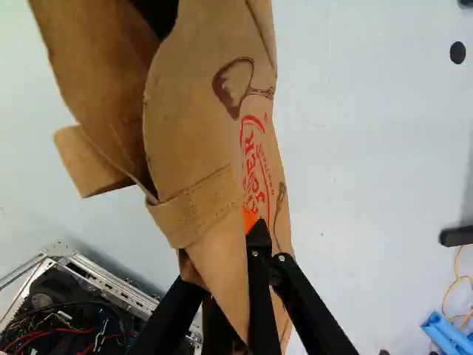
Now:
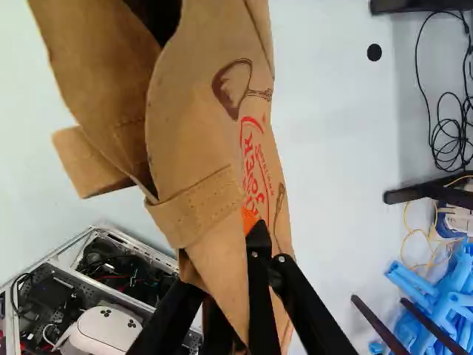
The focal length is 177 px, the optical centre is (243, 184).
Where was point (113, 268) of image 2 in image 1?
[70, 319]
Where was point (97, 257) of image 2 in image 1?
[47, 301]
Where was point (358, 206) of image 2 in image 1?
[409, 246]
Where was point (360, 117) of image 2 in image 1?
[432, 132]
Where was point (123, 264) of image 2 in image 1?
[85, 314]
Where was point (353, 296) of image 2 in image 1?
[382, 351]
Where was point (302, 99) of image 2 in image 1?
[367, 98]
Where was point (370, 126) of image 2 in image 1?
[442, 146]
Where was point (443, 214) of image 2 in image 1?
out of view
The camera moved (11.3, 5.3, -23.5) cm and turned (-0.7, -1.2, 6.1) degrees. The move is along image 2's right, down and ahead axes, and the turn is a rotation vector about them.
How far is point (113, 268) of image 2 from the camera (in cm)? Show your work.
Same point in image 1: (70, 319)
Lens distortion: too large to triangulate
Estimated depth: about 66.9 cm
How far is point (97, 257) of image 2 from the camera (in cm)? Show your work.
Same point in image 1: (47, 301)
Lens distortion: too large to triangulate
Estimated depth: about 65.4 cm
